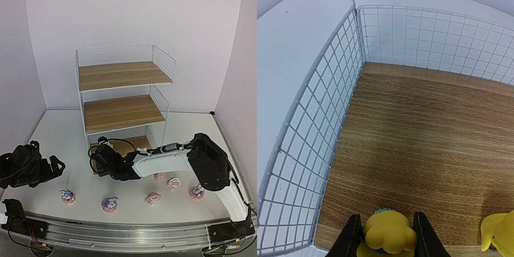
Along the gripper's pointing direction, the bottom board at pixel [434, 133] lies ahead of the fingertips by 7.7 cm.
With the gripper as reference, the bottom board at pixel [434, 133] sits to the right.
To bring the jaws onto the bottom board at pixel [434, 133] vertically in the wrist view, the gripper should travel 1.5 cm up.
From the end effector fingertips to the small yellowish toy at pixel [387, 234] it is 2.1 cm.
